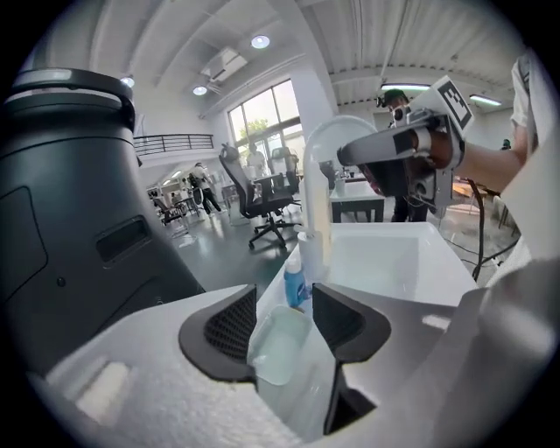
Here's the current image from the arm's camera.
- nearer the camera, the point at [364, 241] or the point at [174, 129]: the point at [364, 241]
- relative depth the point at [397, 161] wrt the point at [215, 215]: -11 feet
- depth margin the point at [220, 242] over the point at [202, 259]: 1 foot
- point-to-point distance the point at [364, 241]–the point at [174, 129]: 22 feet
